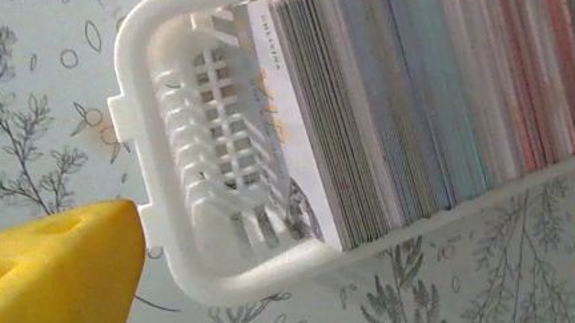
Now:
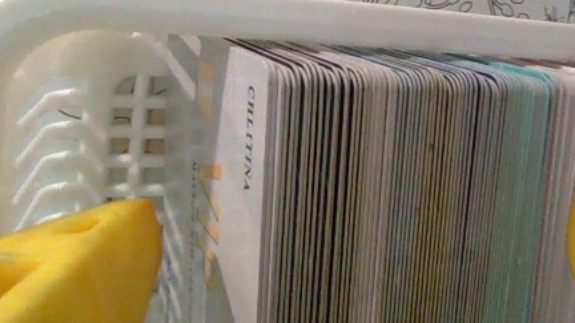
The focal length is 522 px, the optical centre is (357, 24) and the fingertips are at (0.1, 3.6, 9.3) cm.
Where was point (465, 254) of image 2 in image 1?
[410, 71]
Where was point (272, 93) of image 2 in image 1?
[272, 13]
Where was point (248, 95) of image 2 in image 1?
[262, 21]
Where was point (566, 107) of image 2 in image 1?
out of view
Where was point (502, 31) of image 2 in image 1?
out of view
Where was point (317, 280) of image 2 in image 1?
[330, 103]
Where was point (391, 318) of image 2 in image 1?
[380, 115]
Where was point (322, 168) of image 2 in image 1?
[311, 42]
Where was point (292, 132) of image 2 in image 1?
[289, 28]
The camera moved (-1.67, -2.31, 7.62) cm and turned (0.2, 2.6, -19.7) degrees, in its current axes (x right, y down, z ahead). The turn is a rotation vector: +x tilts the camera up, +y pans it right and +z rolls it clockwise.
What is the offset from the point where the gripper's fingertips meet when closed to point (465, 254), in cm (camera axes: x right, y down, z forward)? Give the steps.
Same point in image 1: (410, 71)
Lens distortion: small
With the camera's turn undone = (410, 71) rotated by (-0.2, -2.6, 19.7) degrees = (367, 84)
Disparity in y = 84 − 254 = -170 px
Pixels from centre = 84 − 24 = 60 px
Depth = (focal length × move down − pixels from centre × move ahead) ÷ disparity = (522 × (-2.31) − 60 × 7.62) ÷ (-170) = (-1205.82 − 457.2) ÷ (-170) = -1663.02 ÷ (-170) = 9.8 cm
Right of the camera = (x − centre x) × depth ÷ focal length = (465 − 357) × 9.8 ÷ 522 = 2.0 cm
Down from the camera = (y − centre y) × depth ÷ focal length = (254 − 24) × 9.8 ÷ 522 = 4.3 cm
From the fingertips = (right, down, depth) − fingertips = (2.0, 4.3, 9.8) − (0.1, 3.6, 9.3) = (1.9, 0.7, 0.5) cm
Is that point where the fingertips would close? yes
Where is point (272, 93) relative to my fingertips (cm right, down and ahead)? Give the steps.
Same point in image 1: (272, 13)
Lens distortion: small
With the camera's turn undone = (272, 13) rotated by (-0.2, -2.6, 19.7) degrees = (256, -18)
Disparity in y = -18 − 93 = -111 px
Pixels from centre = -18 − 24 = -42 px
Depth = (focal length × move down − pixels from centre × move ahead) ÷ disparity = (522 × (-2.31) − (-42) × 7.62) ÷ (-111) = (-1205.82 − (-320.04)) ÷ (-111) = -885.78 ÷ (-111) = 8.0 cm
Right of the camera = (x − centre x) × depth ÷ focal length = (272 − 357) × 8.0 ÷ 522 = -1.3 cm
Down from the camera = (y − centre y) × depth ÷ focal length = (93 − 24) × 8.0 ÷ 522 = 1.1 cm
From the fingertips = (right, down, depth) − fingertips = (-1.3, 1.1, 8.0) − (0.1, 3.6, 9.3) = (-1.4, -2.5, -1.3) cm
Is that point where the fingertips would close? no
